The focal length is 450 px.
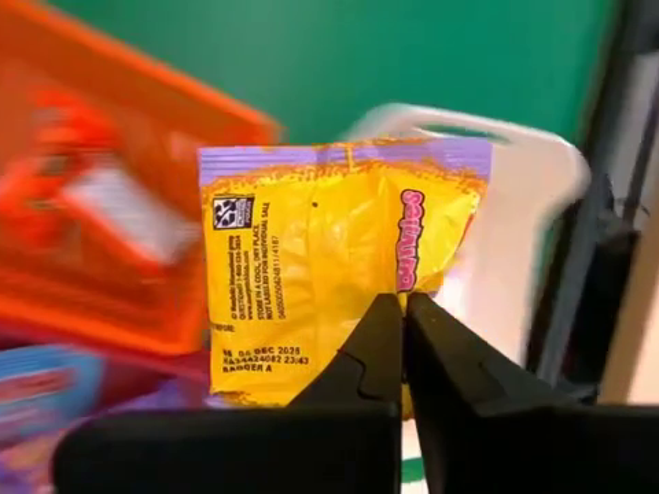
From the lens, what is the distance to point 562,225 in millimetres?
342

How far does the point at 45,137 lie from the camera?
20.1 centimetres

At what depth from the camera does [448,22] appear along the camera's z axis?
0.931 ft

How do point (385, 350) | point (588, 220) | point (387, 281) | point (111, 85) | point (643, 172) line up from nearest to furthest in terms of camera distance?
point (385, 350) < point (387, 281) < point (111, 85) < point (588, 220) < point (643, 172)

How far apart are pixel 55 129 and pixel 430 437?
205 mm

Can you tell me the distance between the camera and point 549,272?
34.5 cm

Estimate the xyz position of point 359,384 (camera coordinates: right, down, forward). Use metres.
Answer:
(0.004, 0.020, 0.064)

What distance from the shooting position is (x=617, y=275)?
37.8cm

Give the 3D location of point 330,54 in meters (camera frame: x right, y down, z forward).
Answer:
(0.001, -0.113, 0.261)

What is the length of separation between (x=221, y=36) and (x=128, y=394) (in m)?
0.198

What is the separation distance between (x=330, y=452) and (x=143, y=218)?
20.4 cm

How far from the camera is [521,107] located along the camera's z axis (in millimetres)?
313

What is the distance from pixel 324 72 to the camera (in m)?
0.261

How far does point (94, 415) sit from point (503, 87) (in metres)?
0.322

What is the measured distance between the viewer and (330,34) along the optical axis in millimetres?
259

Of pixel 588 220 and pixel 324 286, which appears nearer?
pixel 324 286

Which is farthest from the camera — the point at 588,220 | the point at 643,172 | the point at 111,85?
the point at 643,172

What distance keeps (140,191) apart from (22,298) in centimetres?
6.6

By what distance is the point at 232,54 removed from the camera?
24.3 cm

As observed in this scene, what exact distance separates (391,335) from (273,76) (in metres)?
0.209

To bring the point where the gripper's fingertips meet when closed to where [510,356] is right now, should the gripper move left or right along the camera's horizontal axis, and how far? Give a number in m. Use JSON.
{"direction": "right", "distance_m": 0.097}

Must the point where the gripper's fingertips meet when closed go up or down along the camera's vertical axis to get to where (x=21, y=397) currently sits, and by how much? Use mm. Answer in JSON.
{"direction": "down", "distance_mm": 52}

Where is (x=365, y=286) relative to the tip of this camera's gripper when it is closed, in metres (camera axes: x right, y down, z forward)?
(-0.008, -0.009, 0.001)

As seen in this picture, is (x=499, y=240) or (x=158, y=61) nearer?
(x=158, y=61)

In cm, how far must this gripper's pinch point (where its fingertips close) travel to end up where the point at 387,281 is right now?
1.0

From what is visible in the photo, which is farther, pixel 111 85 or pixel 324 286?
pixel 111 85

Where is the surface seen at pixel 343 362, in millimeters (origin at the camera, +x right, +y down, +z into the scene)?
(2, 18, 71)
